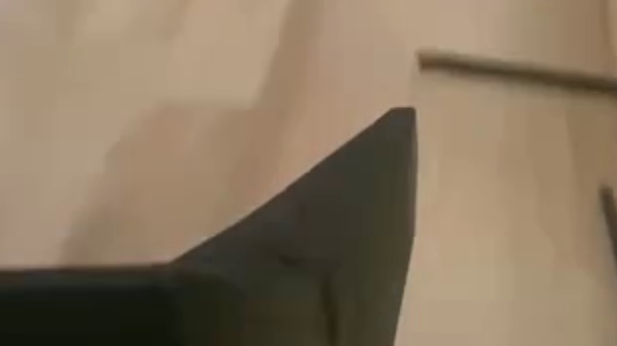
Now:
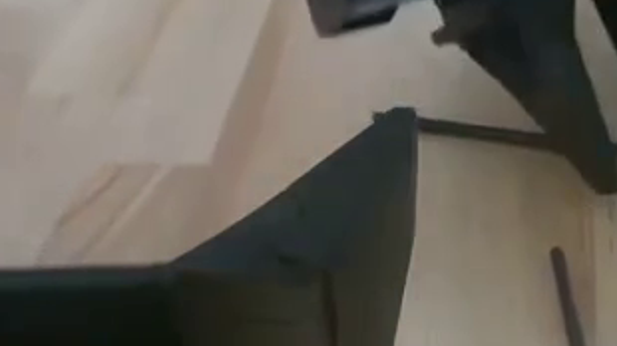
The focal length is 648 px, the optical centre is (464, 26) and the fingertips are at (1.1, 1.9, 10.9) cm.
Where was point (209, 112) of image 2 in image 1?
[254, 56]
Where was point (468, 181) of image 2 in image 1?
[512, 118]
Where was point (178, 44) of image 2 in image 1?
out of view
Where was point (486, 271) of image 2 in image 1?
[534, 208]
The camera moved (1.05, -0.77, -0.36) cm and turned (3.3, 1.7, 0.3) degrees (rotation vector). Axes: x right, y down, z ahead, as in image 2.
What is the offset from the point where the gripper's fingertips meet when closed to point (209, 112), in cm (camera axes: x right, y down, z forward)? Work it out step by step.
In image 1: (254, 56)
Lens distortion: small
With the camera's turn undone = (254, 56) rotated by (-3.3, -1.7, -0.3) degrees = (232, 95)
Parallax in x = 232 - 209 = 23 px
Pixels from centre = 232 - 464 = -232 px
Depth = (focal length * move right - pixels from centre * move ahead) / parallax = (648 * 1.05 - (-232) * (-0.36)) / 23 = (680.4 - 83.52) / 23 = 596.88 / 23 = 26.0 cm
Right of the camera = (x - centre x) * depth / focal length = (209 - 464) * 26.0 / 648 = -10.2 cm
Down from the camera = (y - centre y) * depth / focal length = (112 - 26) * 26.0 / 648 = 3.5 cm
Offset = (right, down, depth) - fingertips = (-10.2, 3.5, 26.0) - (1.1, 1.9, 10.9) = (-11.3, 1.6, 15.1) cm
Would the fingertips close on that exact spot? no
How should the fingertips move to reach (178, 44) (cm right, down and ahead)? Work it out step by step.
In image 1: out of view, so can't triangulate
Estimated depth ≈ 29.1 cm
Right of the camera = (x - centre x) * depth / focal length = (178 - 464) * 29.1 / 648 = -12.8 cm
Down from the camera = (y - centre y) * depth / focal length = (44 - 26) * 29.1 / 648 = 0.8 cm
Offset = (right, down, depth) - fingertips = (-12.8, 0.8, 29.1) - (1.1, 1.9, 10.9) = (-13.9, -1.1, 18.2) cm
Would the fingertips close on that exact spot? no
